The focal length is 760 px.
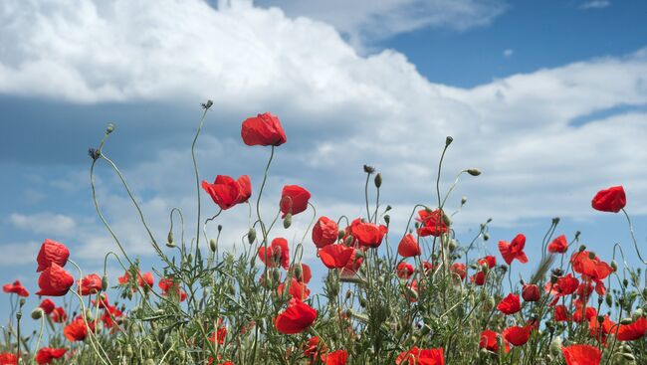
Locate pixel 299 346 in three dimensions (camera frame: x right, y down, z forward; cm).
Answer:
(-10, 71, 326)

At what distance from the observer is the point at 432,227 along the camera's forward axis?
3.92m

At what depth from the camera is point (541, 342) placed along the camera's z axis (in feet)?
13.3

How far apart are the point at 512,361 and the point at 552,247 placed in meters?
1.53

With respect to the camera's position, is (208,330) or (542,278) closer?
(208,330)

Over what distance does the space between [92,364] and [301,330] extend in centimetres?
218

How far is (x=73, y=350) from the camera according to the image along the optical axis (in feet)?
17.5

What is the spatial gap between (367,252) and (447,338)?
0.70 metres

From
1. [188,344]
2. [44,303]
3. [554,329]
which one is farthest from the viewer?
[44,303]

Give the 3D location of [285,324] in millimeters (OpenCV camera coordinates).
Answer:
(-141, 524, 2787)

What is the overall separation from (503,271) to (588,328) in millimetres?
650

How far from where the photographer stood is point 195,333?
3.25m

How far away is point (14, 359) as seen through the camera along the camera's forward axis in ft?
13.2

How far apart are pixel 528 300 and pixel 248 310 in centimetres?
176

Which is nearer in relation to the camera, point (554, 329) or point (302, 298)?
point (302, 298)

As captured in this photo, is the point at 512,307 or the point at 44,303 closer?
the point at 512,307

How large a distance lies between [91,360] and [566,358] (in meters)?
2.99

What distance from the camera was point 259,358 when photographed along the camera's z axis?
3.56 m

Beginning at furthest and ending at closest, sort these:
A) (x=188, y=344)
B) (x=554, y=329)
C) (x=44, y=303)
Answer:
(x=44, y=303) → (x=554, y=329) → (x=188, y=344)

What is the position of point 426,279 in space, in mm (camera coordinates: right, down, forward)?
(458, 434, 3369)

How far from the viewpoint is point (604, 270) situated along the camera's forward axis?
4.27 metres

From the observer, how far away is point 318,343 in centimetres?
337

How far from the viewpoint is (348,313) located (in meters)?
3.60
